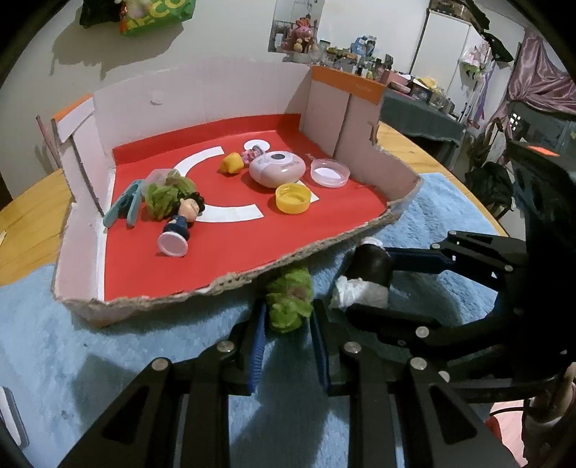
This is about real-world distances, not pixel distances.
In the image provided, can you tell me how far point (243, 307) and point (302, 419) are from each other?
0.253 ft

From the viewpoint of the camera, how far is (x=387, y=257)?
0.475ft

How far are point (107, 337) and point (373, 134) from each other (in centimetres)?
29.2

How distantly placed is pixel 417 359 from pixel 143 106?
311 mm

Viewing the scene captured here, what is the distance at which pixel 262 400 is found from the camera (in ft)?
0.324

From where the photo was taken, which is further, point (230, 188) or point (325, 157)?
point (325, 157)

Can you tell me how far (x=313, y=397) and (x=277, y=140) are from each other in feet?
0.931

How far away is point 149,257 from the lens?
0.137m

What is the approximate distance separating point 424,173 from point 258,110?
0.283 m

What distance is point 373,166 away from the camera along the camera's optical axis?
21.2cm

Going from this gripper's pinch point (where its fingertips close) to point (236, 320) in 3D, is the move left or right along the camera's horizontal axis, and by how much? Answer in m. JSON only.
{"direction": "left", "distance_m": 0.030}

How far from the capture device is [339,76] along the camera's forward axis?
0.194 m

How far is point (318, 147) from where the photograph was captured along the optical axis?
0.272 m

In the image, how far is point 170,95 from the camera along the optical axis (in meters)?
0.182

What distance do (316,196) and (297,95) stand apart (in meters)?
0.174

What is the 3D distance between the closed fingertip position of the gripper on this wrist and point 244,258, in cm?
4.4

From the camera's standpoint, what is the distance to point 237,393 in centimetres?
6.3

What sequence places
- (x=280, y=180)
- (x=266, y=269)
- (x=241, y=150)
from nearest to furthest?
(x=266, y=269)
(x=280, y=180)
(x=241, y=150)

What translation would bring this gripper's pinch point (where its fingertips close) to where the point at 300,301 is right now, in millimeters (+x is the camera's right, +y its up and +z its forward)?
(7, 9, -26)

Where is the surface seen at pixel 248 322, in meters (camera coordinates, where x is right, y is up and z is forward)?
(-0.017, -0.033, 0.094)

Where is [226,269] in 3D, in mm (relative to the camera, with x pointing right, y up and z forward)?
(-40, -14, 141)

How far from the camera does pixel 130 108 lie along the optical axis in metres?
0.164

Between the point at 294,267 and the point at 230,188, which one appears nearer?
the point at 294,267

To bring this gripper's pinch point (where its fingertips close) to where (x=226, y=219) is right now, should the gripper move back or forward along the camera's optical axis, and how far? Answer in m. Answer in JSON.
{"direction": "forward", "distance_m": 0.040}

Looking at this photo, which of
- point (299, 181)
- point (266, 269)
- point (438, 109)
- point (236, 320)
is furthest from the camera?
point (438, 109)

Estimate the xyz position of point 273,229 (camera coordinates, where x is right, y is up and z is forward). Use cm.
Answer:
(-1.0, 1.4, 16.9)

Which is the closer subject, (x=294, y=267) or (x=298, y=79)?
(x=294, y=267)
